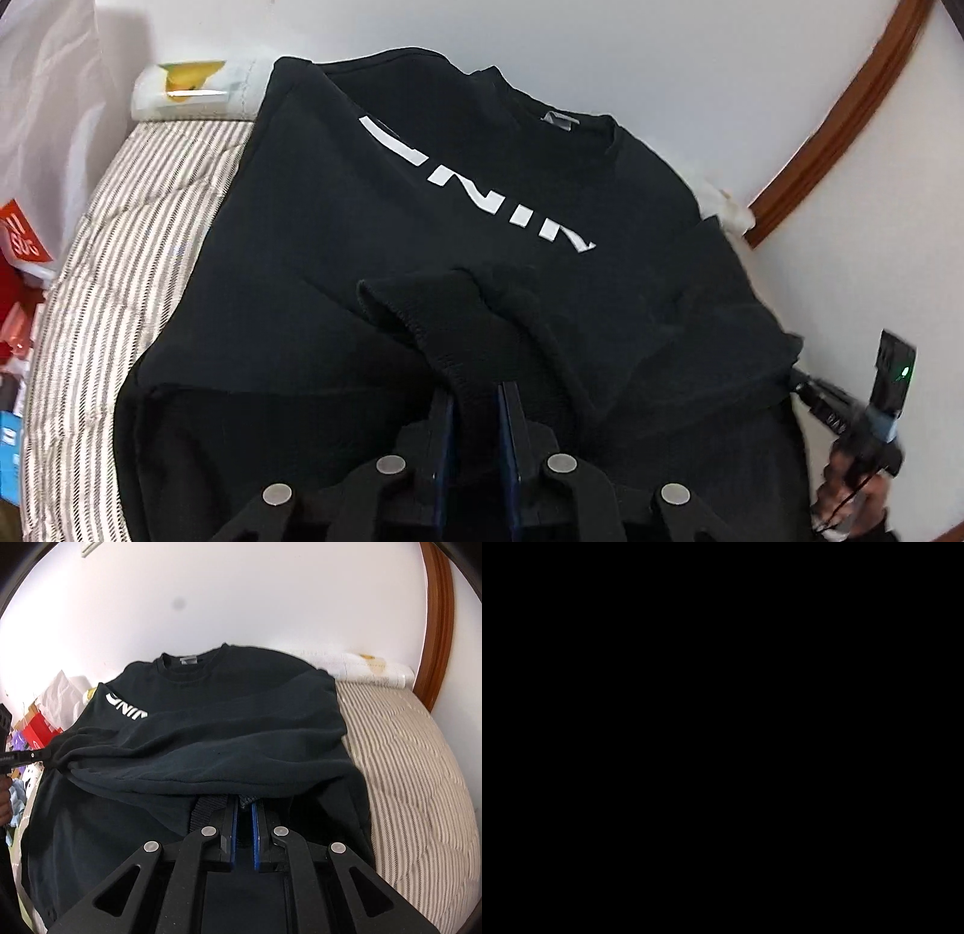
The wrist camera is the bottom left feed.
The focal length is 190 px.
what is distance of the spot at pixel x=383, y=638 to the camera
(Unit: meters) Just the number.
0.266
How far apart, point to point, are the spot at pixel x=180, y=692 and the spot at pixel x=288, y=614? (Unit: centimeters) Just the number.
25.8
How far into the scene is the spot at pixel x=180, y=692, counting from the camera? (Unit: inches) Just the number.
12.4
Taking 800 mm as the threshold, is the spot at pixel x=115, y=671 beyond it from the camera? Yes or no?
no
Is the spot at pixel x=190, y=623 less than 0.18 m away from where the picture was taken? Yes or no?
no
